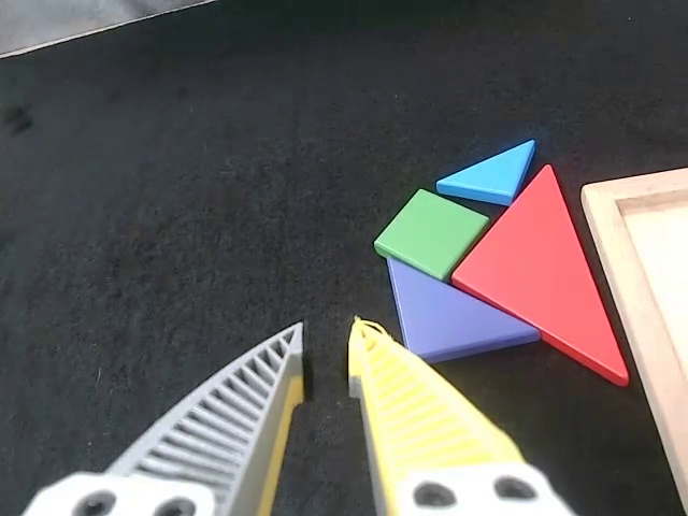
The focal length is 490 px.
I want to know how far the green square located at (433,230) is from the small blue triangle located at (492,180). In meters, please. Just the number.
0.037
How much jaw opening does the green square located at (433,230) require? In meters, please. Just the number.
0.034
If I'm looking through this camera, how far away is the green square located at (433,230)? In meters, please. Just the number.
0.204
